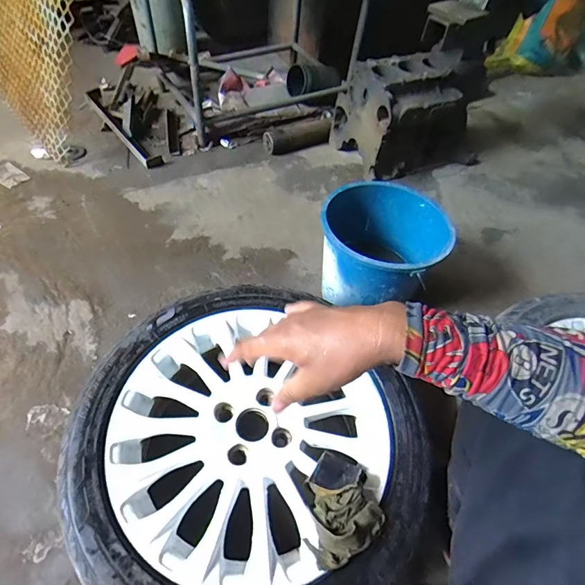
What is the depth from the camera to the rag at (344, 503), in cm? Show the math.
Edges: (332, 451), (332, 570)
True size across the line of sight ≈ 16.7 cm
Size in pixels = 570 - 451 = 119 px
Focal length ≈ 390 px
Depth = focal length * true size / size in pixels = 390 * 16.7 / 119 = 54.7 cm
